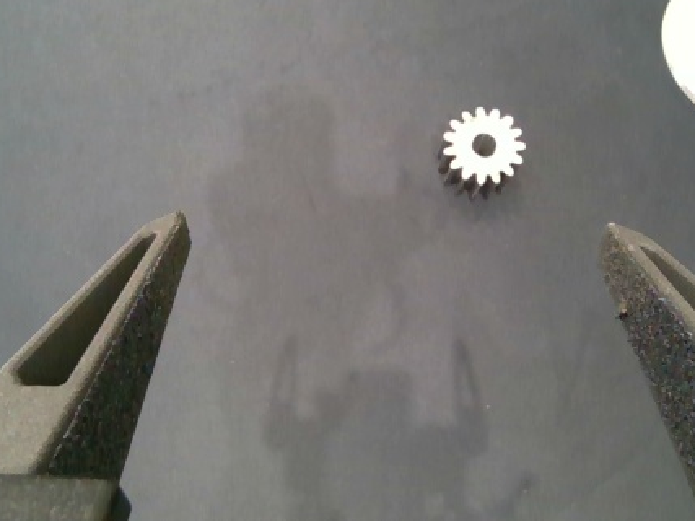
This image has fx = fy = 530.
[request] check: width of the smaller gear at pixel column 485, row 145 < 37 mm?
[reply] no
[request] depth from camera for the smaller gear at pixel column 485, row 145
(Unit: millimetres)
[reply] about 341 mm
